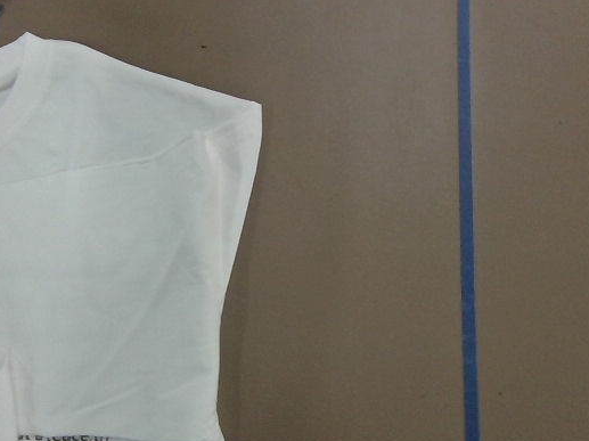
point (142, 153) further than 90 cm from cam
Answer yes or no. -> No
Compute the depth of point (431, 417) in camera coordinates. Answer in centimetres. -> 37.4 cm
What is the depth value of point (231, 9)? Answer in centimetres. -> 44.5 cm
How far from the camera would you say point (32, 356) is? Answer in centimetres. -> 38.4 cm
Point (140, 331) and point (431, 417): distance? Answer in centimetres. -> 21.8 cm
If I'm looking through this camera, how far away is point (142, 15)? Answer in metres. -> 0.445 m
